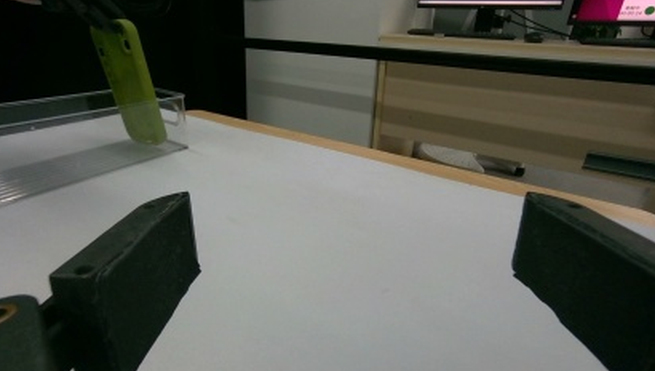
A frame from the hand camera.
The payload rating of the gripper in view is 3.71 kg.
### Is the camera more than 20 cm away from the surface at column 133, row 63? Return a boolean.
true

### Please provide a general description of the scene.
The view looks across a pale table between two dark gripper jaws. At the left, a yellow-green object resembling a phone case is tilted at a transparent container. In the background are a light wooden desk and parts of computer screens.

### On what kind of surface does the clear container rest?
It rests on a white tabletop.

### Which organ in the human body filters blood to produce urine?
The kidney

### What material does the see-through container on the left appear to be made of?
Clear plastic

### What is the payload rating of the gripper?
The payload rating of the gripper is 3.71 kg.

